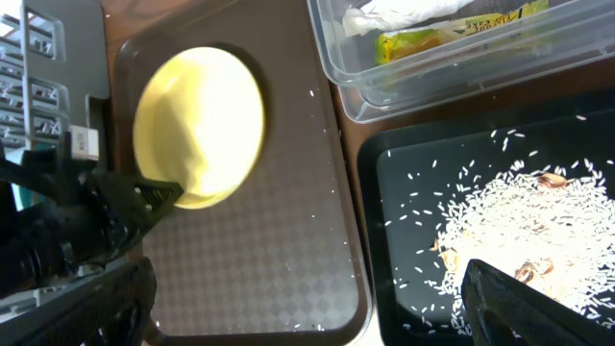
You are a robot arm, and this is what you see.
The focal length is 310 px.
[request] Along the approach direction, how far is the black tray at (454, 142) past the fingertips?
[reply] ~0.184 meters
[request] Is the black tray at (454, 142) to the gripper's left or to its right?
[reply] right
